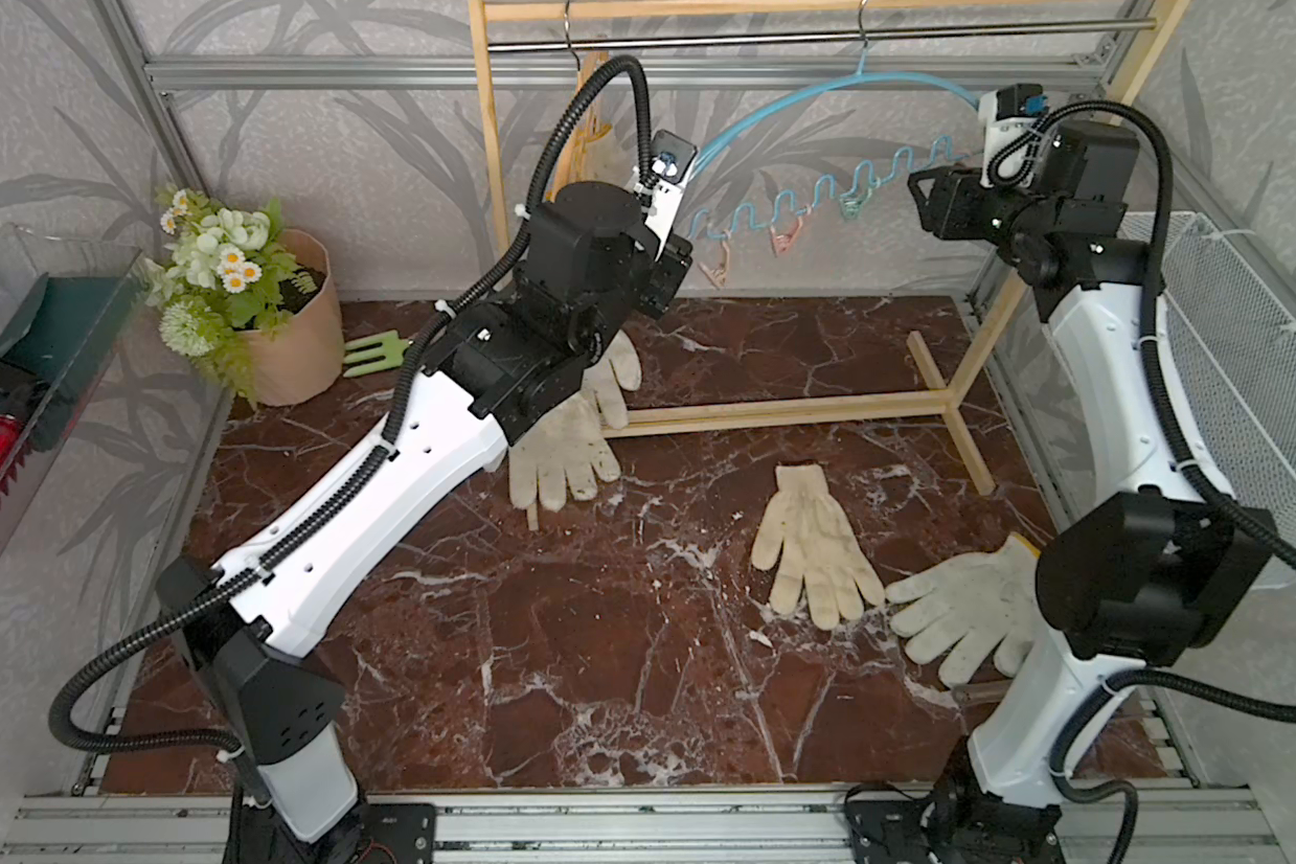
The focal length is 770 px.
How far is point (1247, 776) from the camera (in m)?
0.786
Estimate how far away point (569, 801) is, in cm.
78.5
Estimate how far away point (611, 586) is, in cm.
92.5
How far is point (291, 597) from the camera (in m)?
0.429
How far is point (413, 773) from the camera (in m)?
0.797
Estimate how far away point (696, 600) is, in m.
0.915
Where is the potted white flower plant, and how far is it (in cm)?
(253, 296), 89.0 cm
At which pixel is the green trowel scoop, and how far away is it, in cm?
(52, 340), 75.1 cm
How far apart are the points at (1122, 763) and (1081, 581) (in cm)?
46.2
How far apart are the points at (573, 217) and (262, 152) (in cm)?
76.1
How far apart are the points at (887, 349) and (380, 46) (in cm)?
83.0
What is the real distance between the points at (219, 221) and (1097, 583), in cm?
86.9
